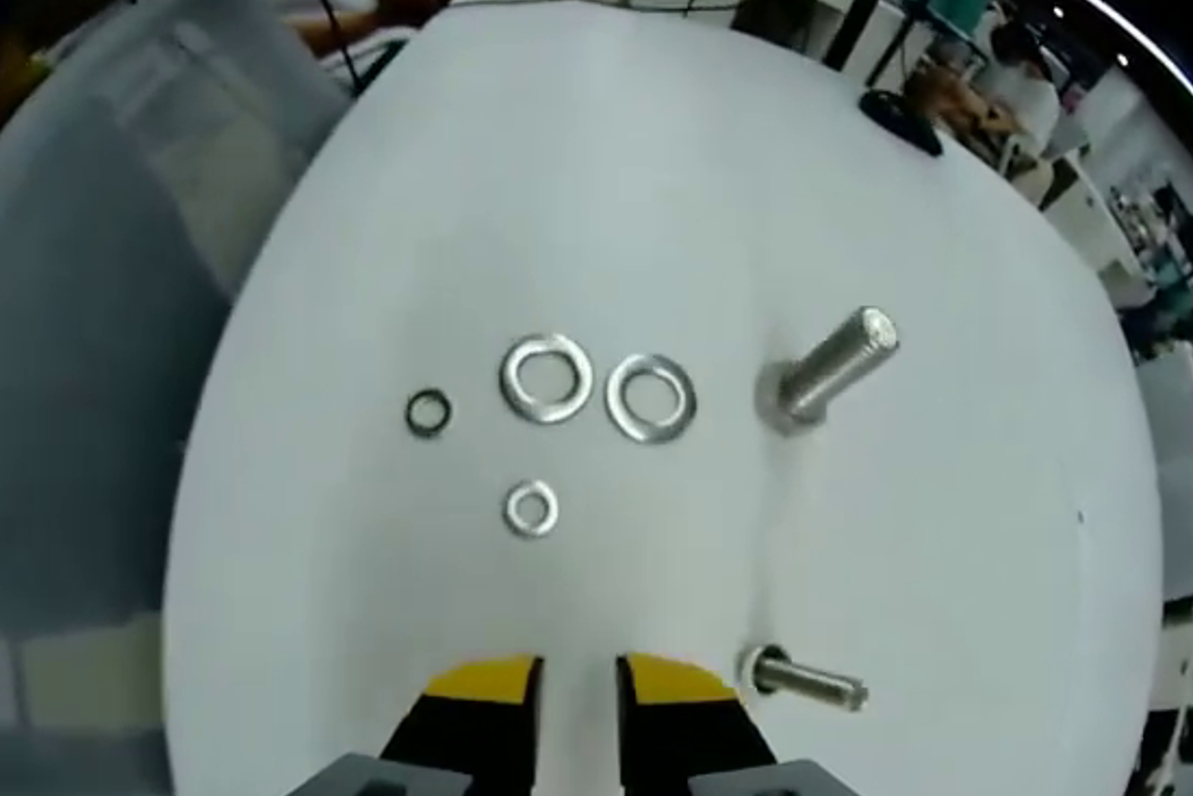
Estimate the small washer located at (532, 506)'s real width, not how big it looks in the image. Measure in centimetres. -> around 2 centimetres
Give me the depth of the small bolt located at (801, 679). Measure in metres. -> around 0.11 metres
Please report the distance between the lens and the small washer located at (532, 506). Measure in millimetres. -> around 157 millimetres
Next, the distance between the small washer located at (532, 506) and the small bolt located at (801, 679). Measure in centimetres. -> around 11 centimetres
